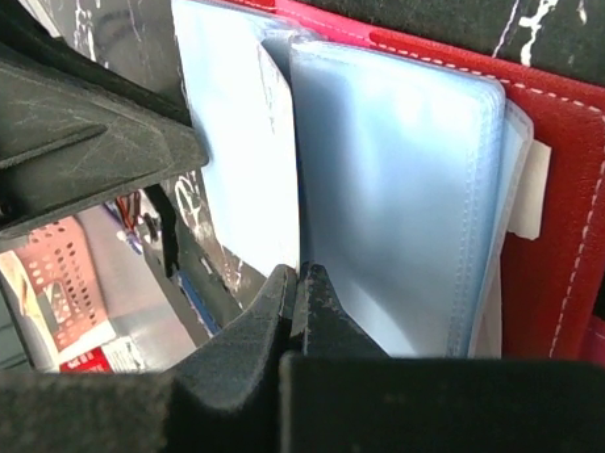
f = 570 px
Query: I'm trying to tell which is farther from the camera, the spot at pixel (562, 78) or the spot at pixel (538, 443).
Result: the spot at pixel (562, 78)
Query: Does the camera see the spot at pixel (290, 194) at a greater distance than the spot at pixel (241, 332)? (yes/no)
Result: yes
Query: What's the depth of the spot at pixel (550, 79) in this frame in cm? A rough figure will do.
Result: 9 cm
